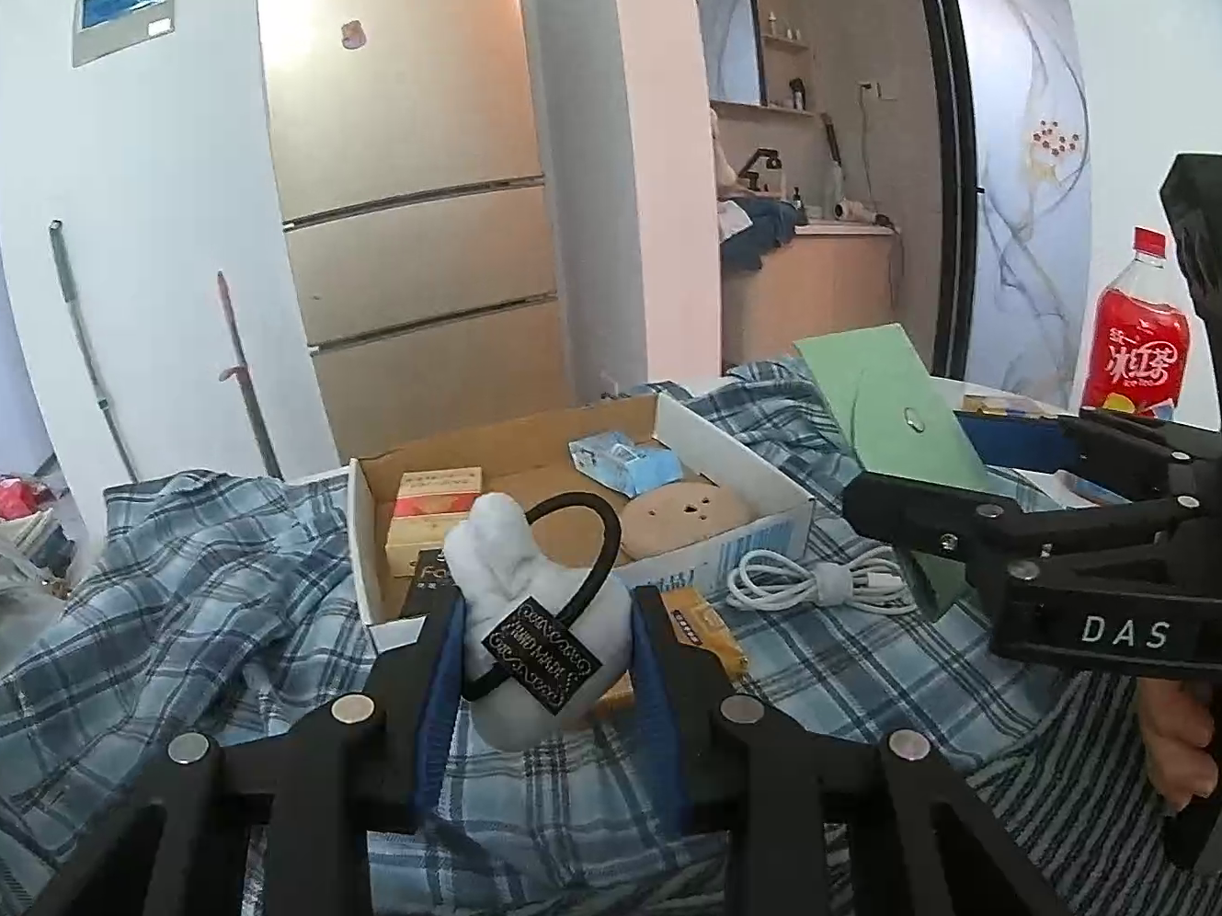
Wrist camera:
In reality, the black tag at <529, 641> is 1.4 centimeters wide.
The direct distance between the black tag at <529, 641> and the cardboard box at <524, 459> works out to 31.8 centimeters.
